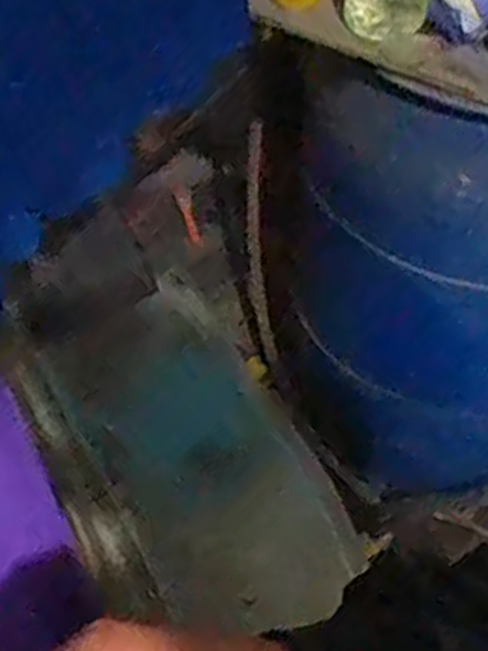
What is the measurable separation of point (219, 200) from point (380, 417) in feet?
2.71

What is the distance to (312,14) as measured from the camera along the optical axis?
3.637 feet

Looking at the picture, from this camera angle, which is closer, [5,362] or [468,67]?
[468,67]

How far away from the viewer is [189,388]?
1534 mm

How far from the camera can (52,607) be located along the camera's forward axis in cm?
47.4

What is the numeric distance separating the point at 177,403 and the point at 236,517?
0.814ft

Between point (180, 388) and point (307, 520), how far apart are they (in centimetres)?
33.9

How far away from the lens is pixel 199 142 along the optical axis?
209.4 centimetres

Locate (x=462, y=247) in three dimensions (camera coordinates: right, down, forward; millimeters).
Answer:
(298, -106, 1240)

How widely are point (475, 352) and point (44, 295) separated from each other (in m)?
0.71

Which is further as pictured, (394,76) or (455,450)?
(455,450)

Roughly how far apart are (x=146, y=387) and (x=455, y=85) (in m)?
0.72

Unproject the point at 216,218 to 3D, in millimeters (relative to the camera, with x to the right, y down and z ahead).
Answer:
(-71, -268, 2240)

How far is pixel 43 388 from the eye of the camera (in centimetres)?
148.8

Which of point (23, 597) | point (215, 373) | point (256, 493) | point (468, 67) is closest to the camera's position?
point (23, 597)

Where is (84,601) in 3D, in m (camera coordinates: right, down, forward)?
(-0.089, 0.153, 0.480)

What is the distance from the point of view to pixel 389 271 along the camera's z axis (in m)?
1.39

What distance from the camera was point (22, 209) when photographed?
1343 mm

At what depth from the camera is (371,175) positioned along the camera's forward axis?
126.7cm

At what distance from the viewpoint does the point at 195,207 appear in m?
2.21

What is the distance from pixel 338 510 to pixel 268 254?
0.62m

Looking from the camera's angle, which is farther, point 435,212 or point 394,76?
point 435,212

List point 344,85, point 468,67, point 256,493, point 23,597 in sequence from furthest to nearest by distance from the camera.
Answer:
point 256,493 > point 344,85 > point 468,67 > point 23,597
